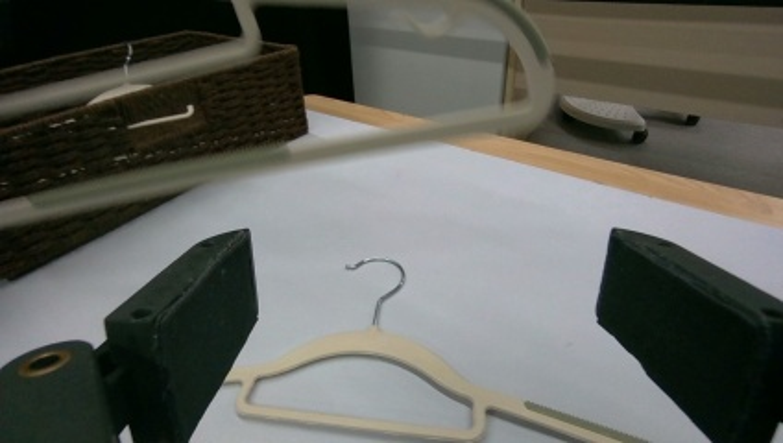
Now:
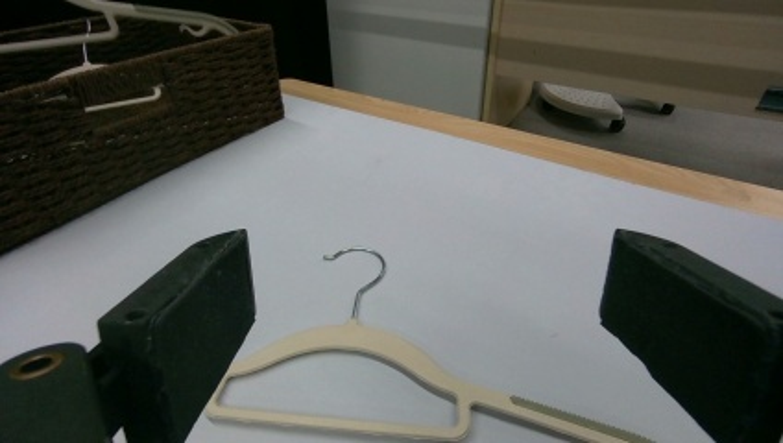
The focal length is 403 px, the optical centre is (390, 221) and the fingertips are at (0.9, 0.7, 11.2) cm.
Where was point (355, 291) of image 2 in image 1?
[376, 299]
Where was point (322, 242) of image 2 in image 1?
[344, 253]
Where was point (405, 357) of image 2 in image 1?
[423, 362]
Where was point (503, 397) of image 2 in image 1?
[517, 402]
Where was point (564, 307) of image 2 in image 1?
[578, 318]
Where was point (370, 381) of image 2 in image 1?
[389, 384]
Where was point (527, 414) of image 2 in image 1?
[539, 419]
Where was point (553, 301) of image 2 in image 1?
[567, 312]
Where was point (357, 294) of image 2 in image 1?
[377, 302]
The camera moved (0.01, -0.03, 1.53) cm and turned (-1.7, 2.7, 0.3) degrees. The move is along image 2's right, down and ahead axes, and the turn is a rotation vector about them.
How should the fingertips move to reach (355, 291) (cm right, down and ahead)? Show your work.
Same point in image 1: (376, 299)
Lens distortion: small
Corrected for the turn = (376, 299) rotated by (1.7, -2.7, -0.3) degrees = (357, 287)
Parallax in y = 287 - 291 = -4 px, too small to triangulate
Depth by eye ≈ 30.2 cm
Right of the camera = (x - centre x) * depth / focal length = (355 - 390) * 30.2 / 403 = -2.6 cm
Down from the camera = (y - centre y) * depth / focal length = (291 - 221) * 30.2 / 403 = 5.2 cm
From the fingertips = (right, down, depth) - fingertips = (-2.6, 5.2, 30.2) - (0.9, 0.7, 11.2) = (-3.5, 4.5, 19.0) cm
If I closed now, would that point be between the fingertips? no
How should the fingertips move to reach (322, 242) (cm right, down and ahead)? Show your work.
Same point in image 1: (344, 253)
Lens distortion: small
Corrected for the turn = (344, 253) rotated by (1.7, -2.7, -0.3) degrees = (325, 241)
Parallax in x = 325 - 322 = 3 px, too small to triangulate
Depth by eye ≈ 34.8 cm
Right of the camera = (x - centre x) * depth / focal length = (322 - 390) * 34.8 / 403 = -5.9 cm
Down from the camera = (y - centre y) * depth / focal length = (242 - 221) * 34.8 / 403 = 1.8 cm
From the fingertips = (right, down, depth) - fingertips = (-5.9, 1.8, 34.8) - (0.9, 0.7, 11.2) = (-6.8, 1.1, 23.6) cm
If I closed now, would that point be between the fingertips? no
